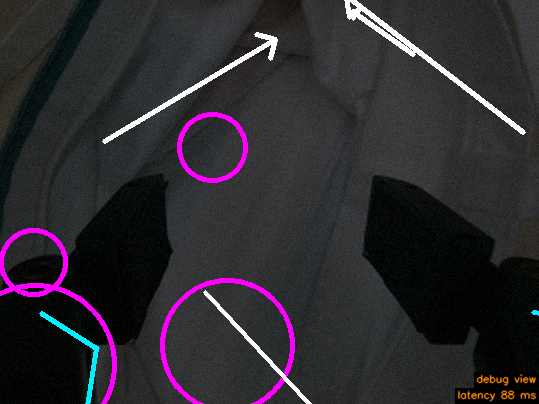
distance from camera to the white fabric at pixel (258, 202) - 21.6 cm.
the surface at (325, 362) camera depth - 16.8 cm.
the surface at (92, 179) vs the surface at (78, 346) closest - The surface at (78, 346).
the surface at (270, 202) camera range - 21.4 cm.
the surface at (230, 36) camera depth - 20.0 cm.
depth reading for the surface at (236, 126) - 22.8 cm.
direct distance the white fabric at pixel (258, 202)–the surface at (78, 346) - 16.5 cm.
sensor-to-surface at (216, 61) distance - 20.0 cm.
